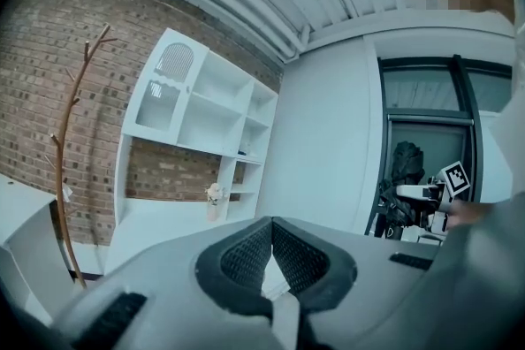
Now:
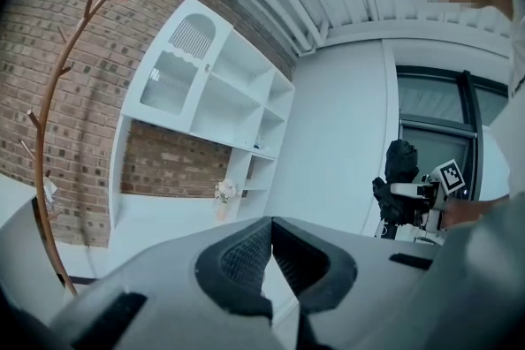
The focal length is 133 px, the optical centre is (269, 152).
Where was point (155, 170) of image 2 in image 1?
[155, 177]
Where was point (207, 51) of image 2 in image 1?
[187, 75]
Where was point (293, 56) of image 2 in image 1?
[280, 63]
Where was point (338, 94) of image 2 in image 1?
[321, 96]
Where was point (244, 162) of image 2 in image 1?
[230, 167]
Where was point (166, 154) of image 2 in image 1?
[163, 163]
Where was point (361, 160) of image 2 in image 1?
[346, 159]
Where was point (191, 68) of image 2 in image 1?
[174, 91]
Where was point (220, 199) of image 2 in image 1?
[211, 202]
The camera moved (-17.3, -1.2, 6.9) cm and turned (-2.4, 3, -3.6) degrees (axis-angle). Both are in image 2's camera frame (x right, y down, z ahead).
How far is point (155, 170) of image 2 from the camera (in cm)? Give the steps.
In image 1: (155, 177)
Lens distortion: too large to triangulate
Estimated depth ~ 68.9 cm
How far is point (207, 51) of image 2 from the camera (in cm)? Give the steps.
In image 1: (187, 75)
Lens distortion: too large to triangulate
Estimated depth ~ 51.2 cm
